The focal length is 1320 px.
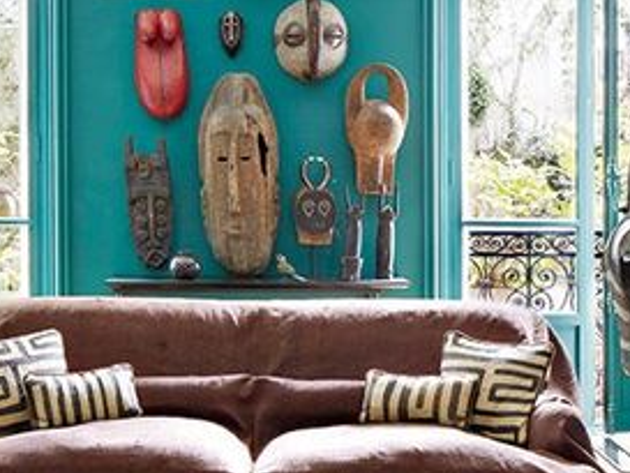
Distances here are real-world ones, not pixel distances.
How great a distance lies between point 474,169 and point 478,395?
2.31 m

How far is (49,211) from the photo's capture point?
6207 mm

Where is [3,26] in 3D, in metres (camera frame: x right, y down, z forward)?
(-1.49, -1.01, 6.34)

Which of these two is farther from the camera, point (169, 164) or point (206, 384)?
point (169, 164)

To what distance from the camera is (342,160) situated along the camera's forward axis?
6077 millimetres

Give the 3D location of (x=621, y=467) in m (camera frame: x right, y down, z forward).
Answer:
(0.88, 0.66, 3.82)

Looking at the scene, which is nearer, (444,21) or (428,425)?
(428,425)

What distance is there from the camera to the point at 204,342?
4.53 meters

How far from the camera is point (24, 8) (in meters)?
6.33

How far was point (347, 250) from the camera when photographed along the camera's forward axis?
590 centimetres

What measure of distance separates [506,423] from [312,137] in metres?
2.34

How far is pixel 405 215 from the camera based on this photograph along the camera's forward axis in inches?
241

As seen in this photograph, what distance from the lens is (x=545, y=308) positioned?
629 centimetres

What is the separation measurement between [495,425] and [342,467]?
56 cm

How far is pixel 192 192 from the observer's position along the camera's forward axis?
241 inches

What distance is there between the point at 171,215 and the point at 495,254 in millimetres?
1538

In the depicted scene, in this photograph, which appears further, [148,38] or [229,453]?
[148,38]

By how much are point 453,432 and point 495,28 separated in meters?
2.78

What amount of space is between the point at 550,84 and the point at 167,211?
6.28 ft

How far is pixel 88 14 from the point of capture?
20.1 feet

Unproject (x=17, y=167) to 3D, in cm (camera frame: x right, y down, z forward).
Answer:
(-141, -33, 635)
